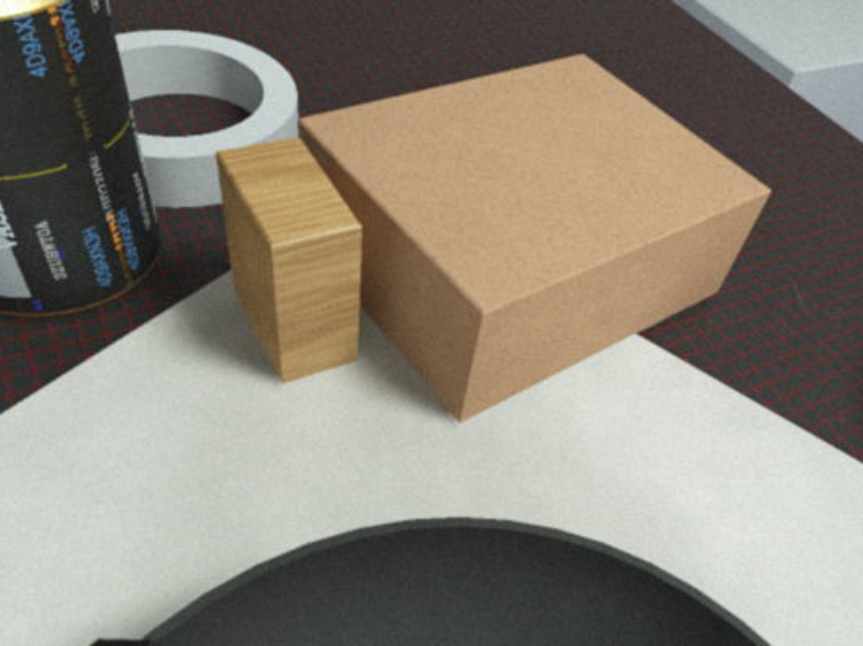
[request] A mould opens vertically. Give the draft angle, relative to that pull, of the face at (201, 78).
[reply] around 0 deg
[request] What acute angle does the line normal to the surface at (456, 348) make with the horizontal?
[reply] around 0 deg
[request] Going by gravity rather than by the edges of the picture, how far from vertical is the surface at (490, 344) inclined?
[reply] around 0 deg
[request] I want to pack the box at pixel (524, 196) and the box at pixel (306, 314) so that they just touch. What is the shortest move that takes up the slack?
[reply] around 1.0 centimeters
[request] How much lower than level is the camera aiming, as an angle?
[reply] around 45 deg
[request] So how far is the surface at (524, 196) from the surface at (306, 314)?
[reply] around 8.5 centimeters
